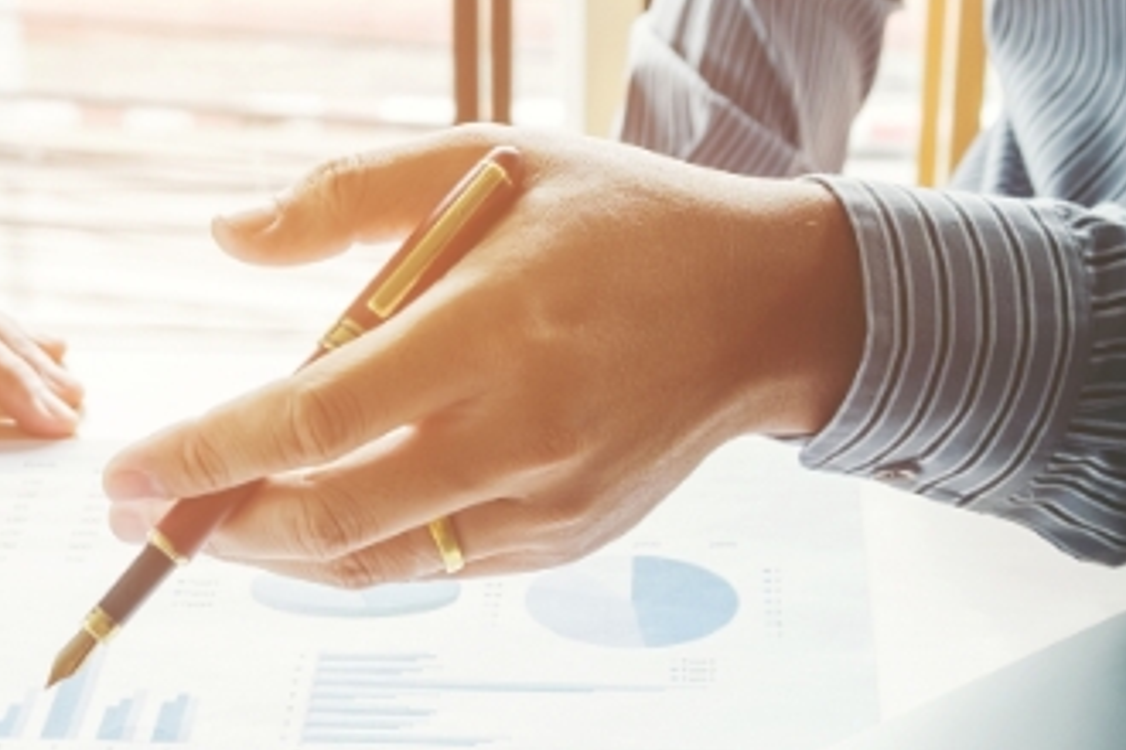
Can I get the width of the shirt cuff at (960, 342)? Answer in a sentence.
I'd put it at 0.068 metres.
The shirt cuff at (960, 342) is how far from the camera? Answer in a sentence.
It's 0.742 metres away.
